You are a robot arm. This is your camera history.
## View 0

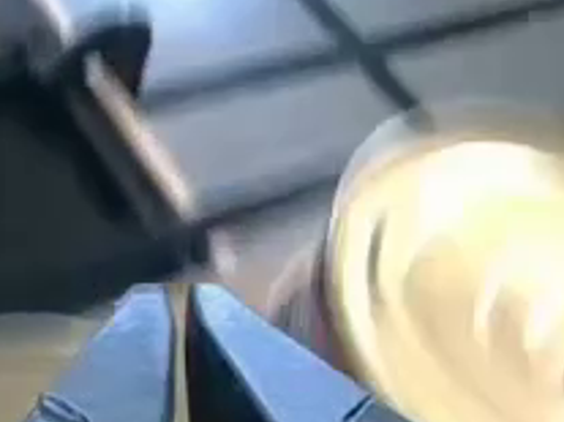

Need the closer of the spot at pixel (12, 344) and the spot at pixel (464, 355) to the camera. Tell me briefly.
The spot at pixel (464, 355).

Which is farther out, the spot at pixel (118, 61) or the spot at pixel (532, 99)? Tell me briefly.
The spot at pixel (532, 99) lies farther out.

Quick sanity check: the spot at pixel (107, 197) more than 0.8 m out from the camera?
no

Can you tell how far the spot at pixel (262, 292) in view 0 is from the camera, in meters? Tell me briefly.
Its depth is about 0.416 m.

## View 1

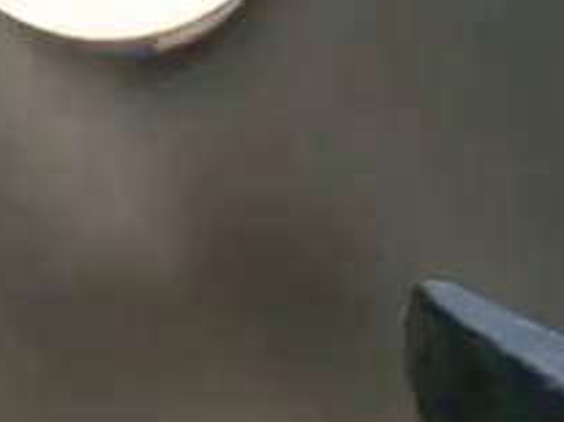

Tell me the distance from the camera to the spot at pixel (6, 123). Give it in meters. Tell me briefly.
Maybe 0.213 m.

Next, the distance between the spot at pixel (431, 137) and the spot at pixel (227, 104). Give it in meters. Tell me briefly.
Roughly 0.050 m.

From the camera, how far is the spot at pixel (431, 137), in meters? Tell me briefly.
It's about 0.224 m away.

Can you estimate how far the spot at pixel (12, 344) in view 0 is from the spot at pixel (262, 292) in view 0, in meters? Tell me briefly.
0.117 m

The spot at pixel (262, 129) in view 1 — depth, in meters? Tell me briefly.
Its depth is about 0.220 m.

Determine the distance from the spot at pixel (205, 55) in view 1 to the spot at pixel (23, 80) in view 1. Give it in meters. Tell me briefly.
Just about 0.046 m.

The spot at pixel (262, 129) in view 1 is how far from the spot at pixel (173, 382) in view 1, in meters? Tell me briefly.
Close to 0.065 m.

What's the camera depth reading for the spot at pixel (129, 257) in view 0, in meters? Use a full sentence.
The spot at pixel (129, 257) in view 0 sits about 0.412 m away.

